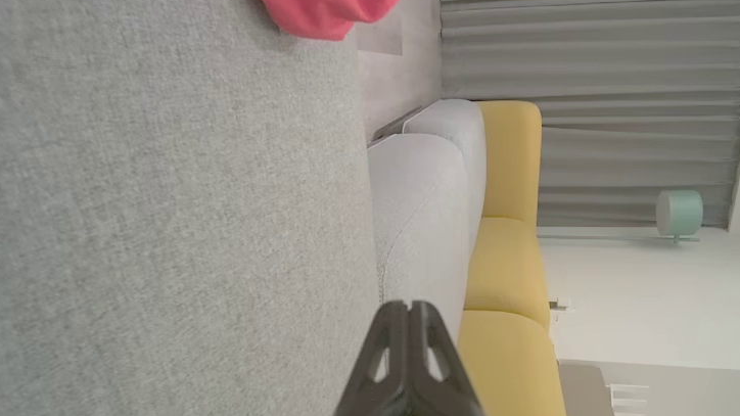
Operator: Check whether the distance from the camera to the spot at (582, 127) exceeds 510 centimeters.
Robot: No
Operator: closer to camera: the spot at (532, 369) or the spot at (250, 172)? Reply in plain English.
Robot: In the depth comparison of the spot at (532, 369) and the spot at (250, 172), the closer one is the spot at (250, 172).
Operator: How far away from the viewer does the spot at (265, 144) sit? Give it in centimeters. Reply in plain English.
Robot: The spot at (265, 144) lies at roughly 22 centimeters from the camera.
